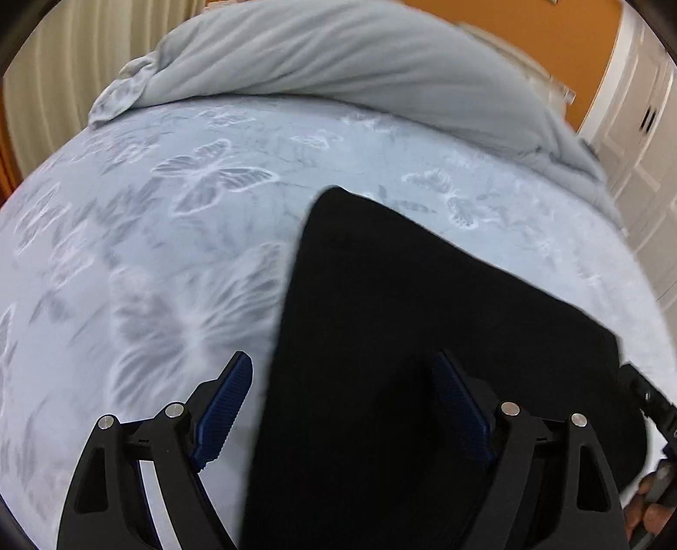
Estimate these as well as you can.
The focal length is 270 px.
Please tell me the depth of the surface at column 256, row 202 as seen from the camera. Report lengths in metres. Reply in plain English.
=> The estimated depth of the surface at column 256, row 202 from the camera is 0.24 metres.
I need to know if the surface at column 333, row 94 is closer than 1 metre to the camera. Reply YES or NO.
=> YES
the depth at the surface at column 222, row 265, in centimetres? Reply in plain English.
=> In camera coordinates, the surface at column 222, row 265 has a depth of 18 centimetres.
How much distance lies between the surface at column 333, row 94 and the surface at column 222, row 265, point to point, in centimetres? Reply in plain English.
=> From the surface at column 333, row 94 to the surface at column 222, row 265 it is 46 centimetres.
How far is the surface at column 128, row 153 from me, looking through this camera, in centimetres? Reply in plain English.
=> From the viewpoint of this photo, the surface at column 128, row 153 is 27 centimetres away.
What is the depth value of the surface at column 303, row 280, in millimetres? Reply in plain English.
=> The estimated depth of the surface at column 303, row 280 from the camera is 164 millimetres.
